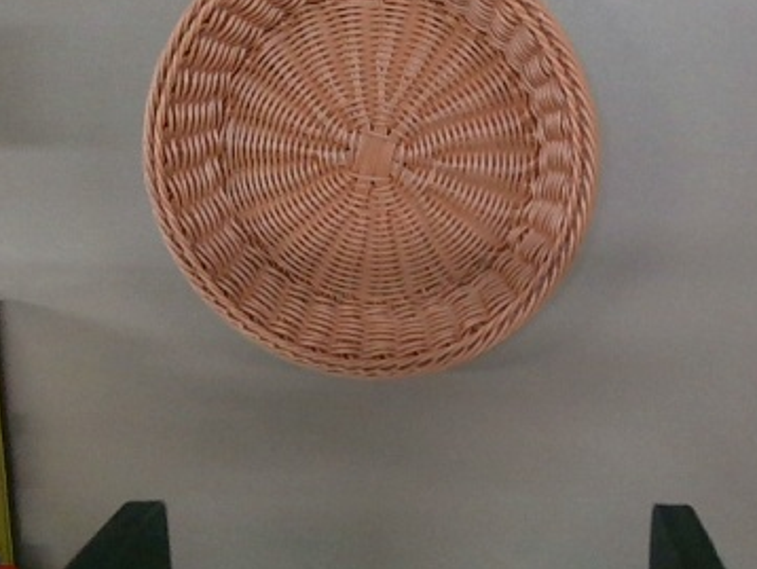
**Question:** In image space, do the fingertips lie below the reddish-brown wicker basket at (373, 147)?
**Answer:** Yes.

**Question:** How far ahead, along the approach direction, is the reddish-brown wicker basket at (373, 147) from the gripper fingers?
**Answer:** 16.6 inches ahead.

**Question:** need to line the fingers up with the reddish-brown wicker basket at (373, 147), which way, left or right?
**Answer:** Going by the photo, left.

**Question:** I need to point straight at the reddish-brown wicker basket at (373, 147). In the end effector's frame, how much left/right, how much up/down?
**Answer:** It's 2.3 inches left and 2.3 inches up in the gripper's frame.

